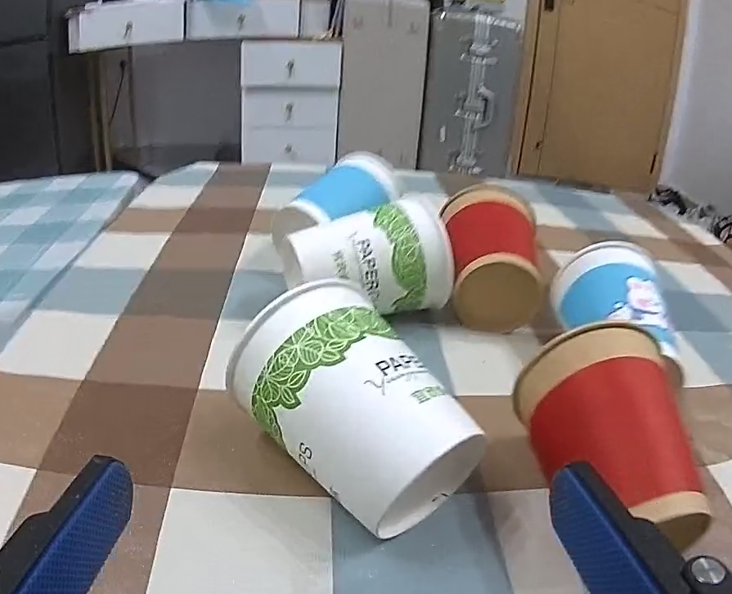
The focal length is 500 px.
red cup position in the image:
x=612, y=428
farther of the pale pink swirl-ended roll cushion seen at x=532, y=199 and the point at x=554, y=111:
not in the image
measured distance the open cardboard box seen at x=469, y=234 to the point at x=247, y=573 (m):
open cardboard box not found
